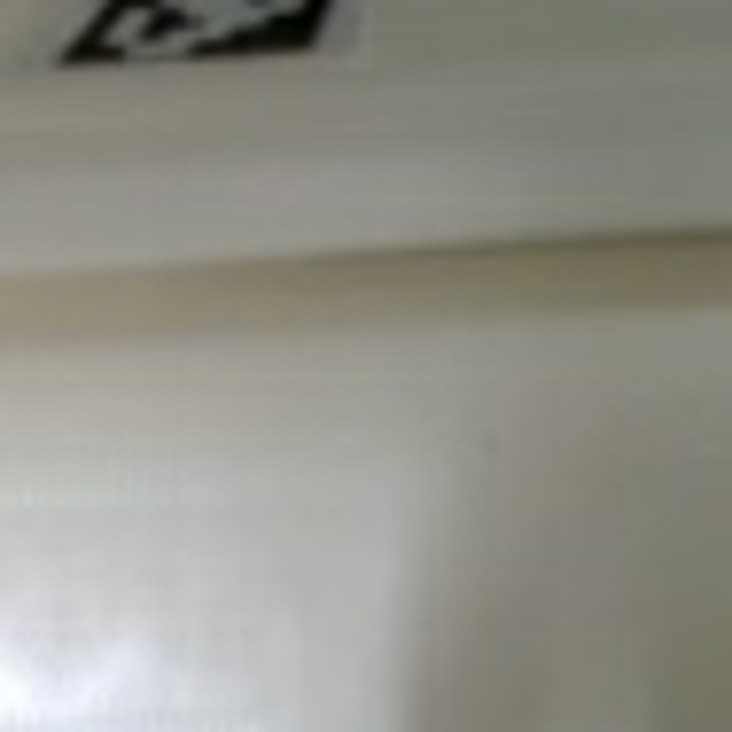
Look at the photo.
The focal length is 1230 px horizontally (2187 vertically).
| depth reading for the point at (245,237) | 78 millimetres |
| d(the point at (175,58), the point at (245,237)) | 7 millimetres |
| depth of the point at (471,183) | 76 millimetres |
